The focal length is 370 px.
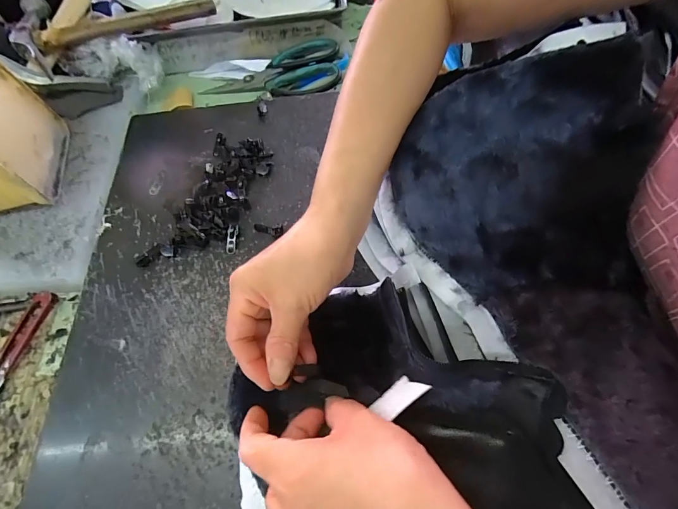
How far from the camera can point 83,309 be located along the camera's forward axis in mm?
316

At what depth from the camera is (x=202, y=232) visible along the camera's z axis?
33.5 cm

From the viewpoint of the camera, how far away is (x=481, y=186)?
0.868 ft

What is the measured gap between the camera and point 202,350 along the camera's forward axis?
0.954 ft

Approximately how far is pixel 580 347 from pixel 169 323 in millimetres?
296

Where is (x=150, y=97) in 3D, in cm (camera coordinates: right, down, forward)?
(-24.2, -20.0, 46.8)

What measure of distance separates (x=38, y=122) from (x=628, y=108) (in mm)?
509

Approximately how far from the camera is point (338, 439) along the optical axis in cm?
18.2

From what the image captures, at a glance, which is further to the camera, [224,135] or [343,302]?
[224,135]

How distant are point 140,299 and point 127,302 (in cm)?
1.0

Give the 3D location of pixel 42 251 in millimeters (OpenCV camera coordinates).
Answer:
(-279, -3, 344)

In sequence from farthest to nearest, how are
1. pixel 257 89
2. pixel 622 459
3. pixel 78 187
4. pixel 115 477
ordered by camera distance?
pixel 257 89
pixel 78 187
pixel 115 477
pixel 622 459

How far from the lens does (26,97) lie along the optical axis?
0.37 m

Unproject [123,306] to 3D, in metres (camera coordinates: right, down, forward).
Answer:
(-0.183, 0.044, 0.311)

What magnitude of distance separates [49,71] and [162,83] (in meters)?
0.12

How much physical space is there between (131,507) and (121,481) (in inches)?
0.74

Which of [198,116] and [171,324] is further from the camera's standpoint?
[198,116]

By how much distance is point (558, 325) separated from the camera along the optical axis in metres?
0.22

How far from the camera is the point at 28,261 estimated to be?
0.34 metres

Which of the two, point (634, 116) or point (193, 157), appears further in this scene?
point (193, 157)

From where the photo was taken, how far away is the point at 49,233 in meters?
0.35

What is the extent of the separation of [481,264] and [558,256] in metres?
0.05

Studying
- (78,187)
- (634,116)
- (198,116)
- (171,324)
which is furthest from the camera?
(198,116)
